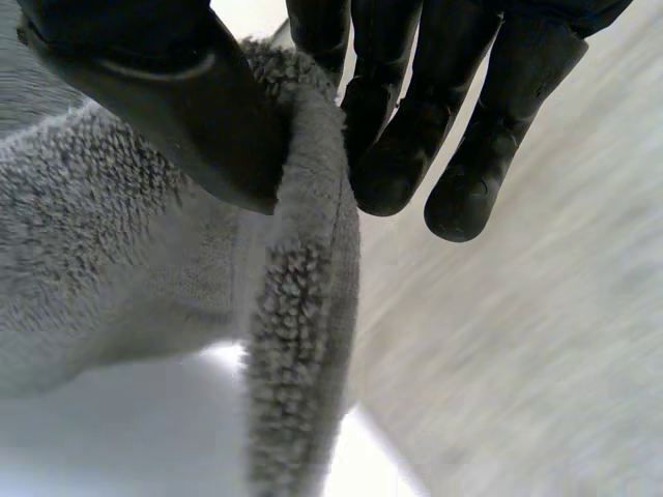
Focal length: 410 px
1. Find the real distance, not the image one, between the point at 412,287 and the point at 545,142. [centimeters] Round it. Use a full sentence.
The distance from the point at 412,287 to the point at 545,142 is 28 cm.
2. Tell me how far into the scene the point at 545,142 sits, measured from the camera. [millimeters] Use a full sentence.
The z-distance from the camera to the point at 545,142 is 568 mm.
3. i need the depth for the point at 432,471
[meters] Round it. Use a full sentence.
The z-distance from the camera to the point at 432,471 is 0.54 m.
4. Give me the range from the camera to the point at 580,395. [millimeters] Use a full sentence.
Along the camera's viewing axis, the point at 580,395 is 488 mm out.
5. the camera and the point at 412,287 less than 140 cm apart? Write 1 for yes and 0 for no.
1
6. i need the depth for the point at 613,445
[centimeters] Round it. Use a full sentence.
The point at 613,445 is at a depth of 46 cm.
